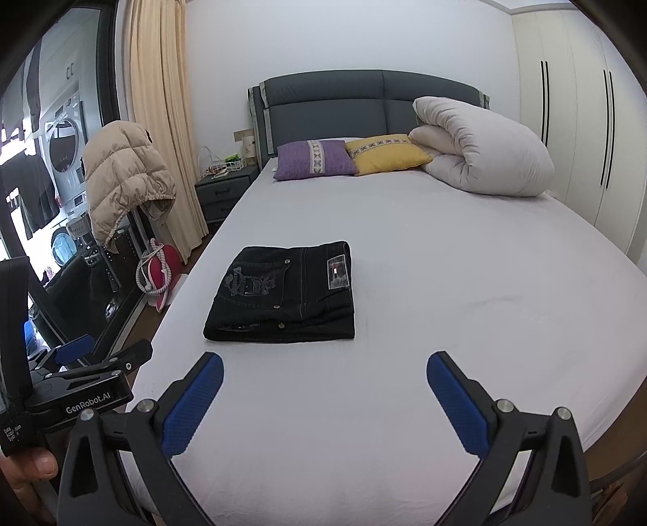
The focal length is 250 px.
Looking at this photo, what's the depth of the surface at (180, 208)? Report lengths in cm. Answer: 152.9 centimeters
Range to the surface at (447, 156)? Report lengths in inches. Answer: 42.1 inches
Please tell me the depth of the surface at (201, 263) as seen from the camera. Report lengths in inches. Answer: 24.2 inches
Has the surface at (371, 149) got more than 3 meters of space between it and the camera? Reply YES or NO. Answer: NO
